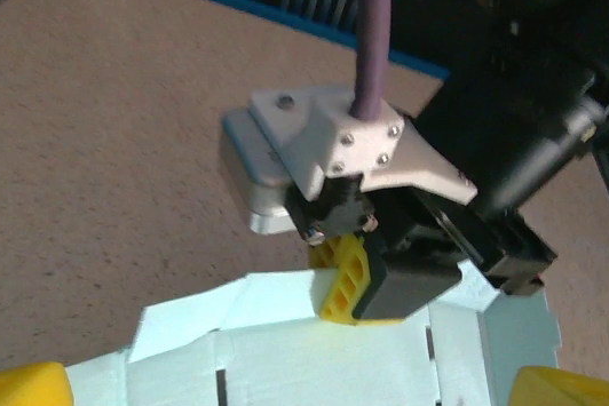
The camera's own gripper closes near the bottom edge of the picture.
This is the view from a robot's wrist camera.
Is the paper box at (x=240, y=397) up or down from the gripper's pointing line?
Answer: down
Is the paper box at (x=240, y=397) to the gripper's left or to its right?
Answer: left
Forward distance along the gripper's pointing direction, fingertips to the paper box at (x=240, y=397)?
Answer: about 7.8 cm
